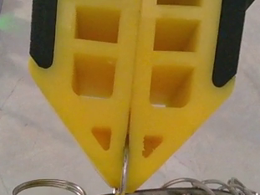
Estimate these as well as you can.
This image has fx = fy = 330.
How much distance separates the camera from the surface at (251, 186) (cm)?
35 centimeters.
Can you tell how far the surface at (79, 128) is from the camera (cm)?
8 centimeters.
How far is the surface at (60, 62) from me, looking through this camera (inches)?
3 inches.
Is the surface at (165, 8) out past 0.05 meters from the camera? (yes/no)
Yes.
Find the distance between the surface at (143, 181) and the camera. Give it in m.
0.08 meters.
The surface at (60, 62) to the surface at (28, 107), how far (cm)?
32 centimeters.
